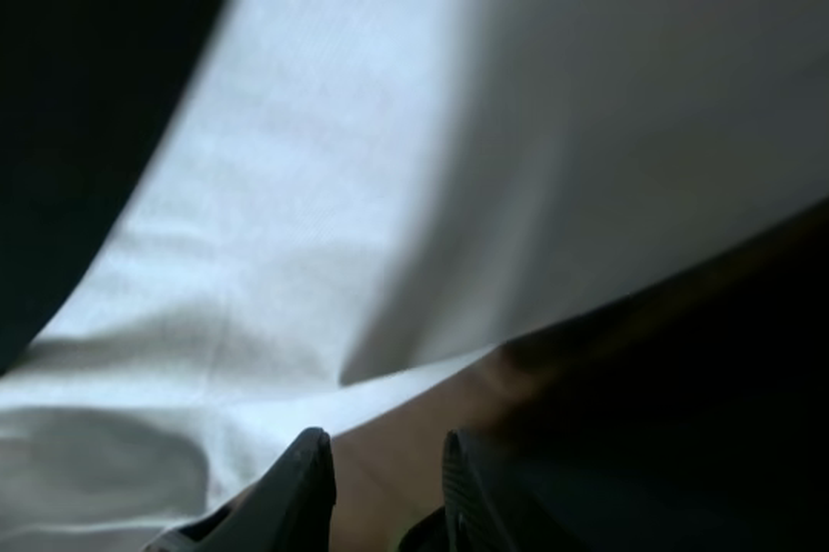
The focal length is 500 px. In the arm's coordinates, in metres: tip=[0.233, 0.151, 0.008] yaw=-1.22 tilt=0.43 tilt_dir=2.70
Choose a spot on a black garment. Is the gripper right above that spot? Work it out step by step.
Black garment: at (40, 82)
Where the gripper would land: (407, 385)
Error right in the picture ≈ -0.052 m
Error up in the picture ≈ 0.062 m
Picture right, in the arm's axes = (cos(yaw), sin(yaw)) = (cos(-1.22), sin(-1.22)) = (0.344, -0.939)
Picture up, in the arm's axes = (-sin(yaw), cos(yaw)) = (0.939, 0.344)
Move = error right × picture right + error up × picture up = -0.052 × (0.344, -0.939) + 0.062 × (0.939, 0.344) = (0.040, 0.070) m
Goal = tip + move = (0.233, 0.151) + (0.040, 0.070) = (0.273, 0.221) m
Length of the move = √(0.040² + 0.070²) = 0.081 m
Lined up (within 0.02 m)? 0.081 ≥ 0.02, so no
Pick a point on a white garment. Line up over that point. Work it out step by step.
White garment: at (447, 167)
Where the gripper would land: (407, 385)
Error right in the picture ≈ 0.004 m
Error up in the picture ≈ 0.054 m
Picture right, in the arm's axes = (cos(yaw), sin(yaw)) = (cos(-1.22), sin(-1.22)) = (0.344, -0.939)
Picture up, in the arm's axes = (-sin(yaw), cos(yaw)) = (0.939, 0.344)
Move = error right × picture right + error up × picture up = 0.004 × (0.344, -0.939) + 0.054 × (0.939, 0.344) = (0.052, 0.015) m
Goal = tip + move = (0.233, 0.151) + (0.052, 0.015) = (0.285, 0.166) m
Length of the move = √(0.052² + 0.015²) = 0.054 m
Lined up before the move (within 0.02 m)? 0.054 ≥ 0.02, so no
